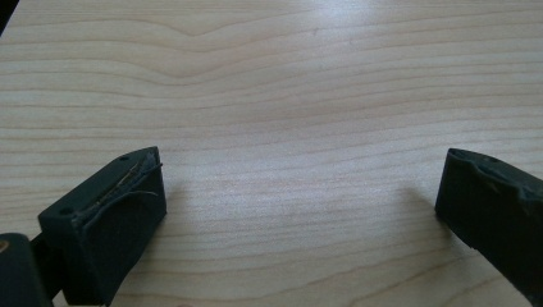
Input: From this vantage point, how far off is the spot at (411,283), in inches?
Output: approximately 3.4 in
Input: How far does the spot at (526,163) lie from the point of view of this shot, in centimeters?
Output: approximately 10.3 cm
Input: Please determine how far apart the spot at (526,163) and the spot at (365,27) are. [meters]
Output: approximately 0.086 m
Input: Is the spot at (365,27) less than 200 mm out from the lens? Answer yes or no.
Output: yes
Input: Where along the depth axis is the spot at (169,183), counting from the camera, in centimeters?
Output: approximately 10.1 cm
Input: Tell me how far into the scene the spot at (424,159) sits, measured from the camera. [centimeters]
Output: approximately 10.4 cm
